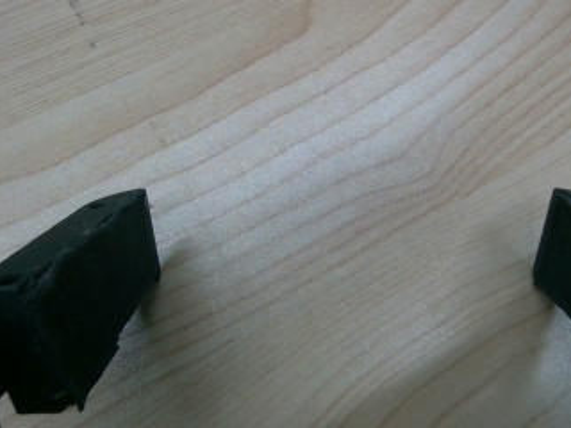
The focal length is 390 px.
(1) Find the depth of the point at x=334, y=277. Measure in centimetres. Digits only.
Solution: 9.6
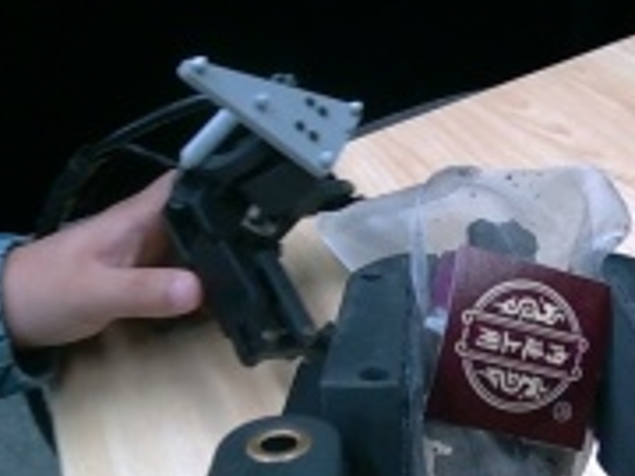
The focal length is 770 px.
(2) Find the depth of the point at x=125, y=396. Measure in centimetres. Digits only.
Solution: 40.5
